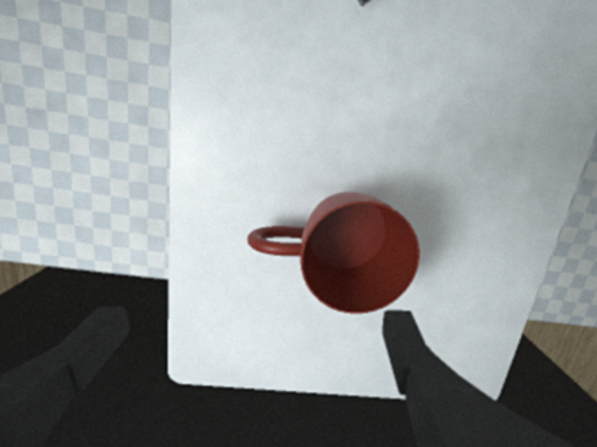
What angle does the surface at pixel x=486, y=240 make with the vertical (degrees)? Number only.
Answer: 90
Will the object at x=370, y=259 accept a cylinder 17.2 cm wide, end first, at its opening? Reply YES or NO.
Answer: NO
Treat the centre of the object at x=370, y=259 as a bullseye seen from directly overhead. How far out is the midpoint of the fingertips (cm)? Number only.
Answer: 6.5
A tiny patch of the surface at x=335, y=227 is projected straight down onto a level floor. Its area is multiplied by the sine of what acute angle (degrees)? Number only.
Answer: 90
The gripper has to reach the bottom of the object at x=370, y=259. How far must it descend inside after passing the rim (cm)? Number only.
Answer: 6.8
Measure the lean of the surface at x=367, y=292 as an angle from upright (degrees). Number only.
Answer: 4
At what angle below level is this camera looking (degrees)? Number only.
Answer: 75
